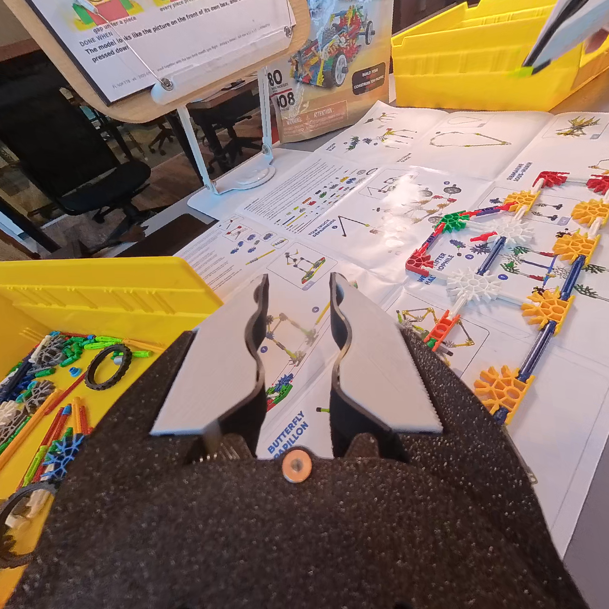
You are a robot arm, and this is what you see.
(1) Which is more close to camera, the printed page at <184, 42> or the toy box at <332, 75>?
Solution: It looks like the printed page is nearer.
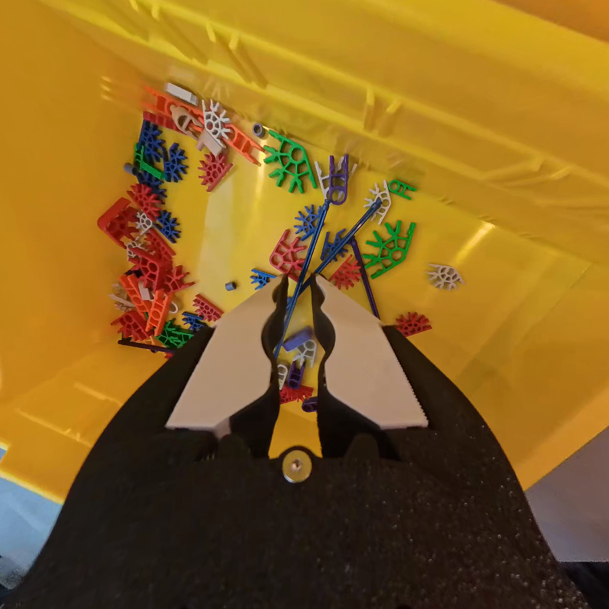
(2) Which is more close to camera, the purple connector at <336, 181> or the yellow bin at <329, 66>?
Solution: It looks like the yellow bin is nearer.
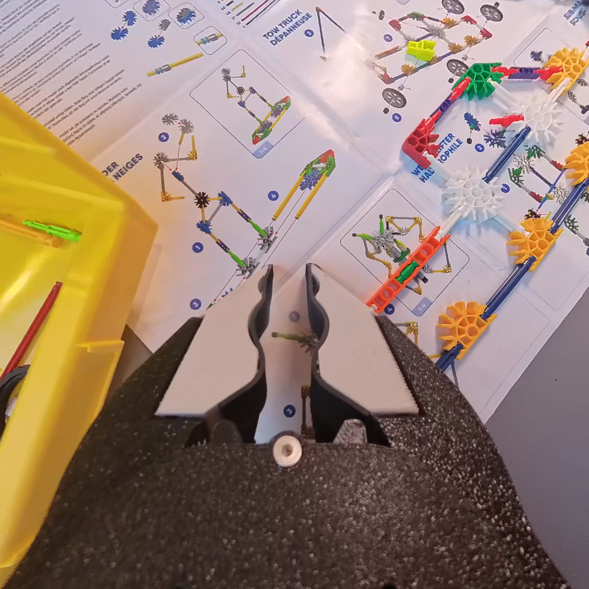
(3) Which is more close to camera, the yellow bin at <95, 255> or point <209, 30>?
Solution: It looks like the yellow bin at <95, 255> is nearer.
